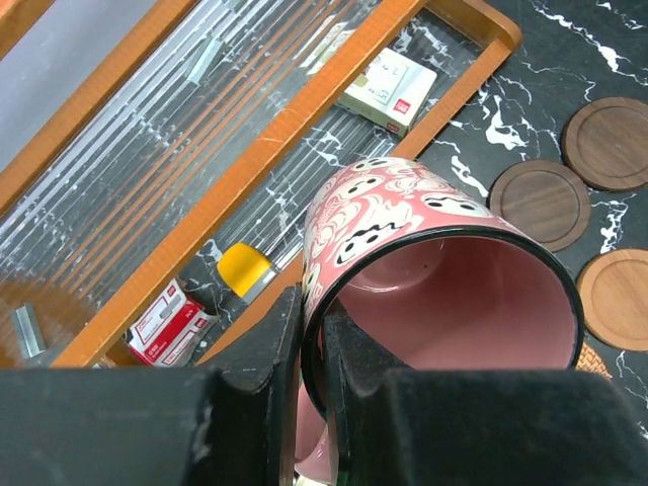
Question: camera to the surface at (167,61) longer than camera to the surface at (428,305)?
(A) No
(B) Yes
Answer: (B)

Question: How much distance separates the camera from the surface at (463,232)?
(A) 39 mm
(B) 106 mm
(C) 23 mm
(D) 64 mm
Answer: (B)

Question: Say whether the surface at (110,124) sits closer to the lens than the surface at (437,292) does.
(A) No
(B) Yes
Answer: (A)

Question: Give me the range from the camera to the surface at (441,122).
(A) 677 mm
(B) 369 mm
(C) 2273 mm
(D) 1240 mm
Answer: (B)

Question: Depth reading at the surface at (227,280)?
(A) 701 mm
(B) 204 mm
(C) 378 mm
Answer: (C)

